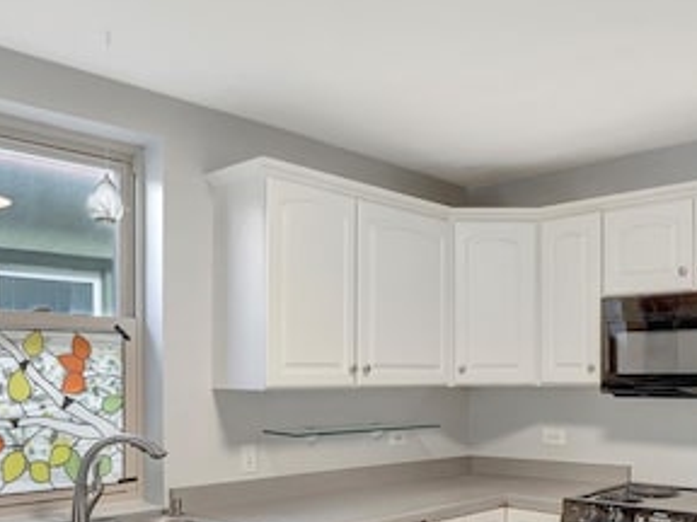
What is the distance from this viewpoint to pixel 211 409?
2.92 metres

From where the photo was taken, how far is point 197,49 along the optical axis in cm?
254

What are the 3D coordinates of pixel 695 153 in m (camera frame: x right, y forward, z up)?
(1.56, 3.50, 0.47)

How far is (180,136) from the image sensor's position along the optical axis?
9.75 ft

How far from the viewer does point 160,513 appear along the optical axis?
2668 mm

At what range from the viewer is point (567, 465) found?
12.0 feet

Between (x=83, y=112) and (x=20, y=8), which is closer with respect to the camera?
(x=20, y=8)

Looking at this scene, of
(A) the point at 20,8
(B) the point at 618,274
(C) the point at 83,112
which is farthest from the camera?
(B) the point at 618,274

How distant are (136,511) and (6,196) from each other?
1.21 m

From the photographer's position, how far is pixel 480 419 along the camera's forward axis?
161 inches

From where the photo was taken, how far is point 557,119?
3.22m

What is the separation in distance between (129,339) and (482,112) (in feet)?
5.45

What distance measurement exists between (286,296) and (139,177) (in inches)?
29.1

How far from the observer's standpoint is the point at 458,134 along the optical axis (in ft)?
11.2

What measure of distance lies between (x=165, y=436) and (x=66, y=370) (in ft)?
1.40

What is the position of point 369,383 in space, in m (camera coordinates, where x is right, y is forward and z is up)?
(0.09, 3.13, -0.52)

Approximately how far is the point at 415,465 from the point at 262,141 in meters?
1.74

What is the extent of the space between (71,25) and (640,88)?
6.46ft

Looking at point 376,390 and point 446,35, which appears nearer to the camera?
point 446,35

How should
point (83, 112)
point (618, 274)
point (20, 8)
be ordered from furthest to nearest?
point (618, 274)
point (83, 112)
point (20, 8)

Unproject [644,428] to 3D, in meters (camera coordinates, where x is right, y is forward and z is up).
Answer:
(1.38, 3.45, -0.79)

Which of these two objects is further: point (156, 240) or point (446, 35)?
point (156, 240)

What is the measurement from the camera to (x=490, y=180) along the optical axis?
4204 mm
